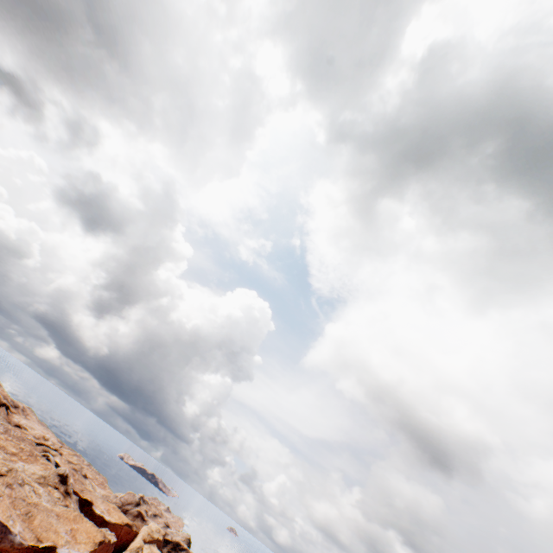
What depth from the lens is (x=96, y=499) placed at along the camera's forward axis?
2542 inches

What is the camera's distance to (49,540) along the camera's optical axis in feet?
105

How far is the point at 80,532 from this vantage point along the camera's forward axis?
38.1 metres

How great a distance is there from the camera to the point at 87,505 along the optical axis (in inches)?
2270

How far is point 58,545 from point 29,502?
9040mm

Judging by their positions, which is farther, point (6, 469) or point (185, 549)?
point (185, 549)

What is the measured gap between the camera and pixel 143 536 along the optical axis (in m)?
64.1

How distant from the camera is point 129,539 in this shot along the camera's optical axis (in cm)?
6269

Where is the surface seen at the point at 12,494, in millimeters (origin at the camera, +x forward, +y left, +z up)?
(35188, 33593, -27765)

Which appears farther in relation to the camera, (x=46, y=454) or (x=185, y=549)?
(x=185, y=549)

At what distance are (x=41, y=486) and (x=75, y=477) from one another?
2258cm

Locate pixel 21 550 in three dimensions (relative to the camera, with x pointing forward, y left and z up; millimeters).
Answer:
(28969, 26751, -28742)

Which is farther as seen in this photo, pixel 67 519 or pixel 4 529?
pixel 67 519

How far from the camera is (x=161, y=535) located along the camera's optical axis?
6900cm

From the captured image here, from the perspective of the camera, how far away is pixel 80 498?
5700 cm

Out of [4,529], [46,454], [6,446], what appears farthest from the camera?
[46,454]

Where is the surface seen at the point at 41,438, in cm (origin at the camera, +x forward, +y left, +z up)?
(6806, 5775, -3988)

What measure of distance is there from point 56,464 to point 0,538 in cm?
3593

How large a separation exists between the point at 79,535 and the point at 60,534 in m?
2.87

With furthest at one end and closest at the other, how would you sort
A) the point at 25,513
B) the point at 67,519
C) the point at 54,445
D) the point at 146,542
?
1. the point at 54,445
2. the point at 146,542
3. the point at 67,519
4. the point at 25,513

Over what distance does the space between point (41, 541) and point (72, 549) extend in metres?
4.90

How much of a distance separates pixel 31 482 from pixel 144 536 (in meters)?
36.9

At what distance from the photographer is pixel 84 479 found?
2672 inches
